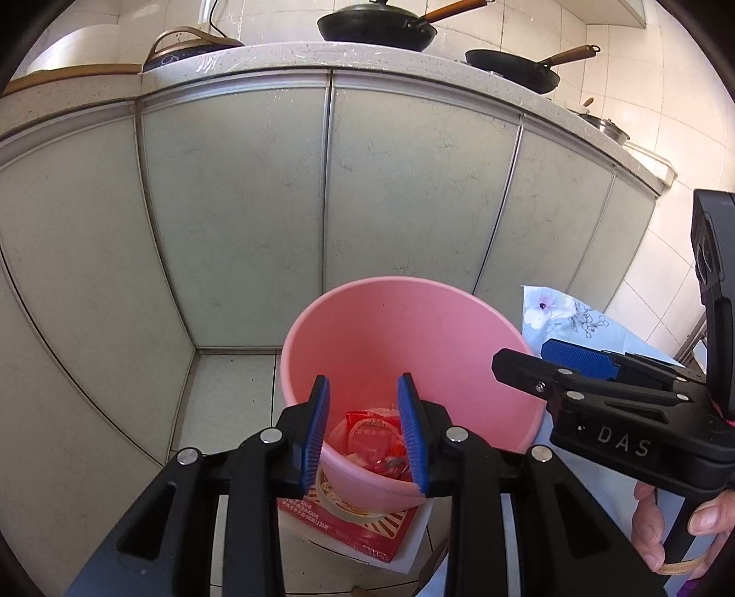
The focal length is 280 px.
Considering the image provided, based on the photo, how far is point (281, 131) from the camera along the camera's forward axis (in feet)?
1.335

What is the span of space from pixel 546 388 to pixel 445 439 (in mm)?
63

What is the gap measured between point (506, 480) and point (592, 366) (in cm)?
12.6

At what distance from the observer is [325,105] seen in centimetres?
38.7

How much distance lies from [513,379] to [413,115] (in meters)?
0.485

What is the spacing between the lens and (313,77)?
0.349 meters

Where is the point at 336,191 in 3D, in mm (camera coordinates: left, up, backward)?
(53, 230, -501)

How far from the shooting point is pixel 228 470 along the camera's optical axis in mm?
68

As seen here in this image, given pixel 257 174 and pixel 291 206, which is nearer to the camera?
pixel 257 174

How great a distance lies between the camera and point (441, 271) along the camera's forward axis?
65.9 cm

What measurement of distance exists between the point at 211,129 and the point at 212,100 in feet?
0.187

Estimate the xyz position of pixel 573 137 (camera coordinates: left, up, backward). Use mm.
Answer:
(-493, 416, -436)

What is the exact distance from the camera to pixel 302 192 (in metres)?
0.492

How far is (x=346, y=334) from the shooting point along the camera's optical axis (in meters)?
0.303

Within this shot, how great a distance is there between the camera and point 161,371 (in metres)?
0.514

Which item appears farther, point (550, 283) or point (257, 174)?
point (550, 283)

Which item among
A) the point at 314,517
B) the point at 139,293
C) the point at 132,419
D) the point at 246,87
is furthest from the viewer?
the point at 139,293

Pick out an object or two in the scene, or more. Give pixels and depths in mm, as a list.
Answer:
- red printed box (358, 528): 288 mm
- pink plastic bucket (404, 330): 332 mm
